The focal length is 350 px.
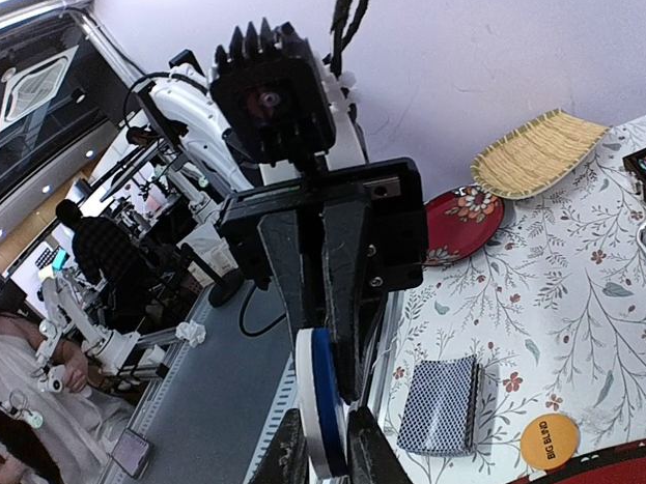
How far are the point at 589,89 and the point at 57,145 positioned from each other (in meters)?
5.550

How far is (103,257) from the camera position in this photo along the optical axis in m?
2.344

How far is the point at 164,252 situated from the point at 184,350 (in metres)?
2.106

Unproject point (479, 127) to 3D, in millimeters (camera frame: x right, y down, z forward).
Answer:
(263, -192, 534)

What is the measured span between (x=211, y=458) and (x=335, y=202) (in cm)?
45.6

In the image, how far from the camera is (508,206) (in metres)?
0.440

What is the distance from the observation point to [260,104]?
0.112 metres

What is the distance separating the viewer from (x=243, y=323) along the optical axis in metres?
0.657

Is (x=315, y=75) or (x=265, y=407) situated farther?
(x=265, y=407)

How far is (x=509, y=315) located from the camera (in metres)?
0.326

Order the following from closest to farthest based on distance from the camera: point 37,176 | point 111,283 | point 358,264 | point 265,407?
point 358,264 < point 265,407 < point 111,283 < point 37,176

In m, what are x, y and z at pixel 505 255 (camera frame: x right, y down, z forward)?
(0.220, 0.016, 0.387)

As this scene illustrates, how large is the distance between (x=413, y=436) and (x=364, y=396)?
0.342 ft

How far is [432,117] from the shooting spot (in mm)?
549

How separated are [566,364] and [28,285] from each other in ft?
12.021

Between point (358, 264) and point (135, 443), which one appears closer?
point (358, 264)

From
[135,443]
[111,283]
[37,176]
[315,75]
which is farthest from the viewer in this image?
[37,176]

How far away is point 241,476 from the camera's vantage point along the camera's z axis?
370 mm

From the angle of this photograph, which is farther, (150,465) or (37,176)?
(37,176)

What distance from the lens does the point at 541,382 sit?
0.251 metres

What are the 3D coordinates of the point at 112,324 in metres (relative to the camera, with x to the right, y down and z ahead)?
(-1.659, 0.655, 2.396)

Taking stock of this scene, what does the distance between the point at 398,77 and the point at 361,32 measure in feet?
0.311

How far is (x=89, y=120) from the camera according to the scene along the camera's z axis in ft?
13.720
